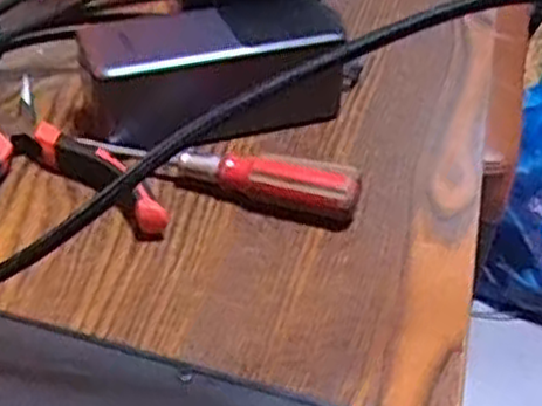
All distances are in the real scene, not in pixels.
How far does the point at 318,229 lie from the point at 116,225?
0.091 meters

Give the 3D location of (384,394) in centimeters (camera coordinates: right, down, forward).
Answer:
(4.2, 7.0, 32.2)

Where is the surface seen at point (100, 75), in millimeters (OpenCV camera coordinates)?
(-79, -59, 406)

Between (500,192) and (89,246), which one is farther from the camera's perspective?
(500,192)

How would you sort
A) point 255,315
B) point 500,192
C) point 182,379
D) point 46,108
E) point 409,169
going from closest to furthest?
1. point 182,379
2. point 255,315
3. point 409,169
4. point 46,108
5. point 500,192

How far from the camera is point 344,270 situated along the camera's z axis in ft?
1.225

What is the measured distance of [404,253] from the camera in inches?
15.06

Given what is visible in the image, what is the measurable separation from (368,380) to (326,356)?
19mm

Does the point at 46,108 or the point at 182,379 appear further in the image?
the point at 46,108

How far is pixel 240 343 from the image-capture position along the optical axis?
13.39 inches

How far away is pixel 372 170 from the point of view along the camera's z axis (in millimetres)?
426

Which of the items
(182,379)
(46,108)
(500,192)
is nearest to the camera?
(182,379)

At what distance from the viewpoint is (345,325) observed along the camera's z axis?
34.9 cm

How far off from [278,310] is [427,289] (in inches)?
2.51

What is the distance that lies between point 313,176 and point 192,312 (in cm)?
8.5

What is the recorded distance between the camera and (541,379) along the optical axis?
4.151 ft

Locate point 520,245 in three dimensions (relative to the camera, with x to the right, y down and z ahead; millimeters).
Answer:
(365, 62, 1294)

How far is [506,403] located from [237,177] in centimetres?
94.8

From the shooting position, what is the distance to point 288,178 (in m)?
0.391

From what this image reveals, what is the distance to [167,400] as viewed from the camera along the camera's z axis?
0.286m

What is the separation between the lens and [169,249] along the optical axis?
38.2 cm

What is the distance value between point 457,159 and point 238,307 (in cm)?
15.1

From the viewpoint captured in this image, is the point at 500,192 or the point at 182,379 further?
the point at 500,192
